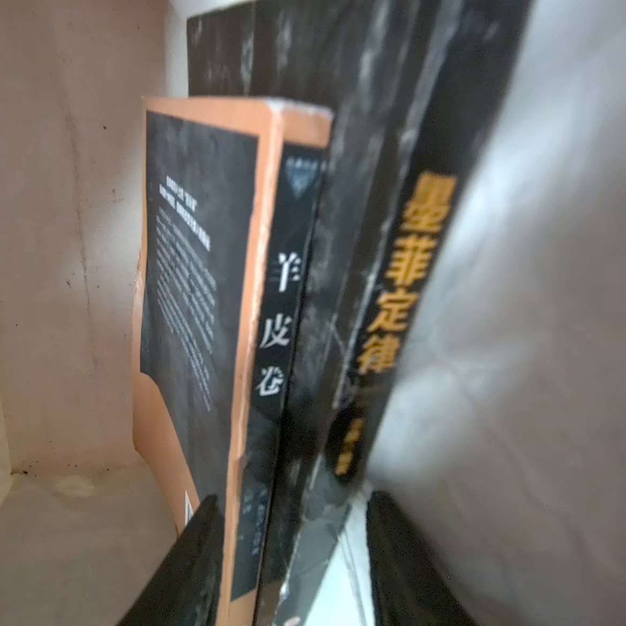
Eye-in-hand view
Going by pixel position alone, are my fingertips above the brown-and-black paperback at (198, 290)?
no
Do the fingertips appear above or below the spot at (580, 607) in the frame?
above
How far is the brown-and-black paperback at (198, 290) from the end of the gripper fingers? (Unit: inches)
roughly 2.5 inches
